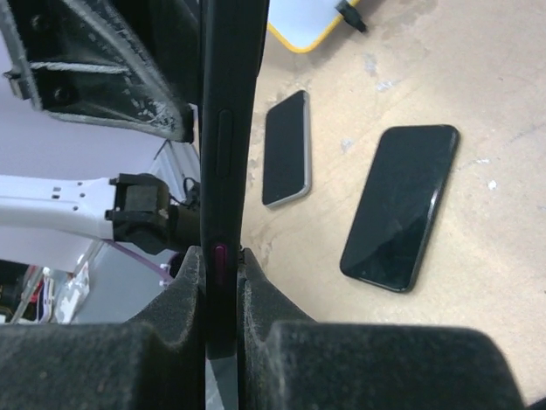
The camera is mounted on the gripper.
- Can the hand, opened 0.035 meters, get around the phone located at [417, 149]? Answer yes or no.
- No
